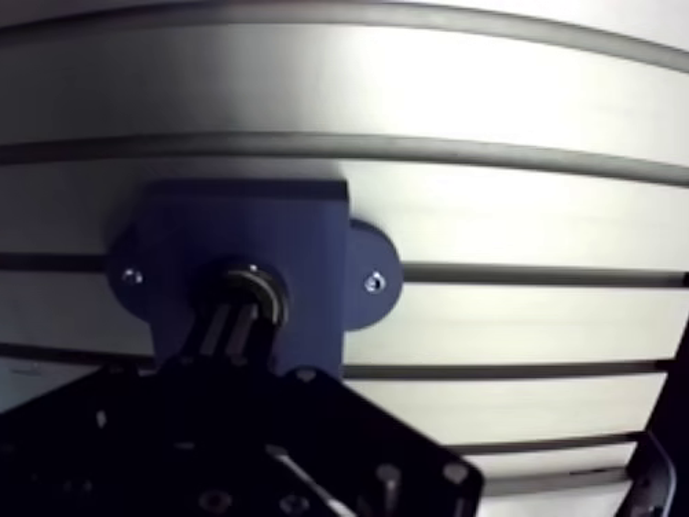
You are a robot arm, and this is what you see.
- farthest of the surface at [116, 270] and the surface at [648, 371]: The surface at [648, 371]
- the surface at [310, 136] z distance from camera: 0.193 m
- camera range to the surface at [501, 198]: 0.199 m
